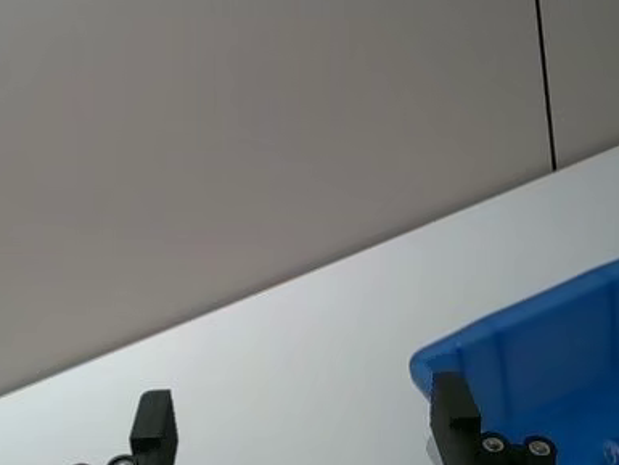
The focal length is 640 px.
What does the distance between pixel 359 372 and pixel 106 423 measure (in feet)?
0.612

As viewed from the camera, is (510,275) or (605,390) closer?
(605,390)

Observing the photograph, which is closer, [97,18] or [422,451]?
[422,451]

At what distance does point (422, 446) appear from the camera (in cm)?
38.6

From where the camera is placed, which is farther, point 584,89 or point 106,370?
point 584,89

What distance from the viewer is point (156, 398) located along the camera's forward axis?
17.3 cm

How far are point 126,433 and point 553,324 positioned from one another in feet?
0.961

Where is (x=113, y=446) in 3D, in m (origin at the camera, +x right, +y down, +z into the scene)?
(-0.136, 0.147, 0.439)

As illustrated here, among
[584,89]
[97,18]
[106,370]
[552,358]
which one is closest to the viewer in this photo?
[552,358]

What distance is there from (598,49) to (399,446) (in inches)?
16.58

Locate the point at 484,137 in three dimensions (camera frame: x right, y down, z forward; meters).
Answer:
(0.162, -0.088, 0.592)

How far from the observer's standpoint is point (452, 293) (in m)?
0.500

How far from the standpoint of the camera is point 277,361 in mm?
480

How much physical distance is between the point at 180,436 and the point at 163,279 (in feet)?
0.492

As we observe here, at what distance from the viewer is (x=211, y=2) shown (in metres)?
0.466

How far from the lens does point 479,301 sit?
48.5 centimetres

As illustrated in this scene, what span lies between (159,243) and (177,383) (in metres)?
0.117

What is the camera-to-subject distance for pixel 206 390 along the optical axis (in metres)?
0.469

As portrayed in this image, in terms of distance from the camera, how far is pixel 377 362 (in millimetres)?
455

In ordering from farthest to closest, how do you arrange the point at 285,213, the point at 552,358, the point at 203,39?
the point at 285,213 > the point at 203,39 > the point at 552,358

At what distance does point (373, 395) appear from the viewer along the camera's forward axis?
429mm

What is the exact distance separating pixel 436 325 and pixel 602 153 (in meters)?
0.286

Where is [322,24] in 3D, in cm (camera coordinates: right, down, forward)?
(1.0, -16.7, 50.1)
